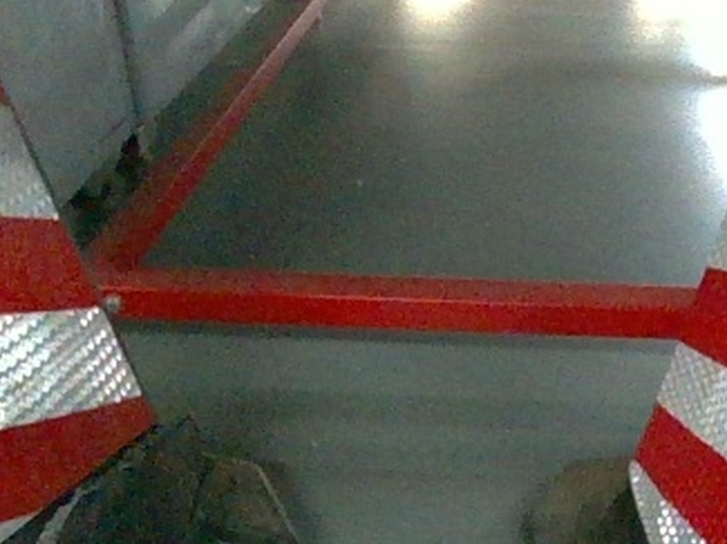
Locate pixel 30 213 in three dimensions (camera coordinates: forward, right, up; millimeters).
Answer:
(541, -185, 33)

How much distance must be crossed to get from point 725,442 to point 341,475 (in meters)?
0.404

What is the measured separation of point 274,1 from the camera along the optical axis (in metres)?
1.889

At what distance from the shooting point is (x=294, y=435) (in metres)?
0.894

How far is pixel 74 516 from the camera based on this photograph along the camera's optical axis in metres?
0.083

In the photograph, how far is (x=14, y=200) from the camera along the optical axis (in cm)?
53.2

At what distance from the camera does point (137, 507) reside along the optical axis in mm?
87

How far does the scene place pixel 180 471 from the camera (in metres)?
0.101

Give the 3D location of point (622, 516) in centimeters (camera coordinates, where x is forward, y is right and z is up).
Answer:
(71.0, 20.9, -19.8)

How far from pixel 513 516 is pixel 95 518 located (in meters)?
0.743

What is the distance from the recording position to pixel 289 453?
2.864 feet

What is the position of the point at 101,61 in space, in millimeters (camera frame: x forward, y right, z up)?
(1184, -322, 264)

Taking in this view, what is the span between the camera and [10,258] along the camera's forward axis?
1.732 ft

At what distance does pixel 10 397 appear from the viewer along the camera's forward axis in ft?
1.733
